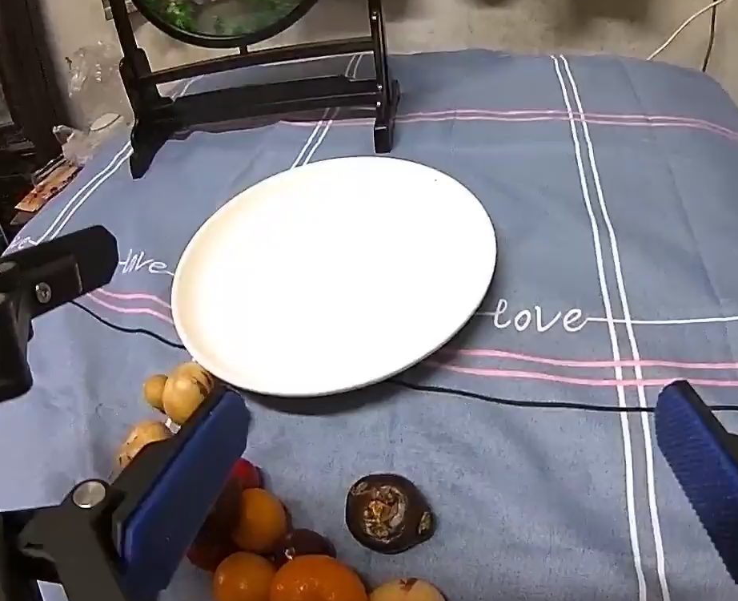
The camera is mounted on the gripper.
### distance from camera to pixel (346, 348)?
Approx. 34.4 centimetres

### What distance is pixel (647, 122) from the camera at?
Approx. 45.5 centimetres

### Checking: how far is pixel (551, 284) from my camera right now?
Approx. 34.6 centimetres

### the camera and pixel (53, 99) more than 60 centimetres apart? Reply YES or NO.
YES

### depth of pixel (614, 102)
Approx. 49.1 centimetres

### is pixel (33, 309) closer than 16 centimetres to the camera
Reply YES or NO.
YES

